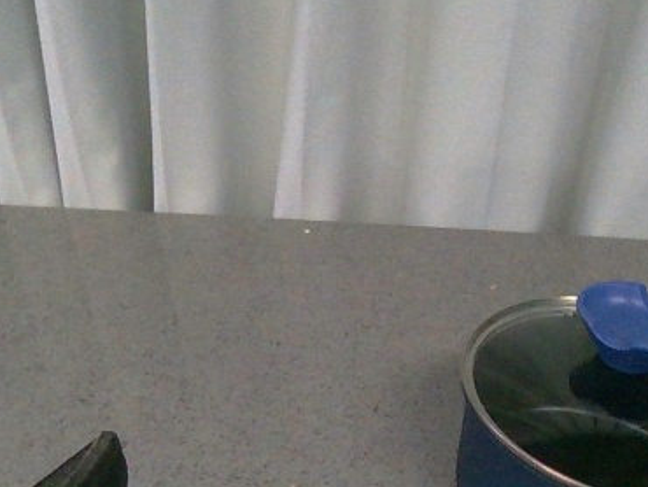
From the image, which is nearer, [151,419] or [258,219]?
[151,419]

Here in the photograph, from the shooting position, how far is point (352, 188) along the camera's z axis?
0.748 m

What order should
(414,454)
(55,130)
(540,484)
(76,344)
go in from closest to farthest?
(540,484) → (414,454) → (76,344) → (55,130)

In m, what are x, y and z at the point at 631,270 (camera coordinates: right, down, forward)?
(0.296, 0.026, 0.667)

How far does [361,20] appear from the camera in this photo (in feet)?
2.196

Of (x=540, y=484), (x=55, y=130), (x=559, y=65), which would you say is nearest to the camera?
(x=540, y=484)

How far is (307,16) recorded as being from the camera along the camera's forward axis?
2.096 ft

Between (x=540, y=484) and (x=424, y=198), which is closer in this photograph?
(x=540, y=484)

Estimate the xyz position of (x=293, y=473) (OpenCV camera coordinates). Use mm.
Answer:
(-19, 140, 415)

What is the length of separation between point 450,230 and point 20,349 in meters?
0.430

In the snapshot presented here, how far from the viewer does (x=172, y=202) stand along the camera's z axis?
752 millimetres

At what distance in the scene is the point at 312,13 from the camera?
25.20 inches

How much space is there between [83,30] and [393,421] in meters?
0.463

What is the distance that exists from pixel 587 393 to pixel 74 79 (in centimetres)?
54.5

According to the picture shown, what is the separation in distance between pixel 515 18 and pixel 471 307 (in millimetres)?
258

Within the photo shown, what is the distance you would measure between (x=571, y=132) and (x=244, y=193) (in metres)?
0.342

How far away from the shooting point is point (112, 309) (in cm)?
58.7

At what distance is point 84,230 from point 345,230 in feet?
0.886

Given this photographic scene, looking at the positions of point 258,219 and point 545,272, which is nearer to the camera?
point 545,272

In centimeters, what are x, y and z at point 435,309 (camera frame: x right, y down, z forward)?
(9.5, 5.6, 59.2)

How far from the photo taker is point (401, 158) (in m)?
0.731

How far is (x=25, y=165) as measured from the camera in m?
0.734

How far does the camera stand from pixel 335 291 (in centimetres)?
61.8
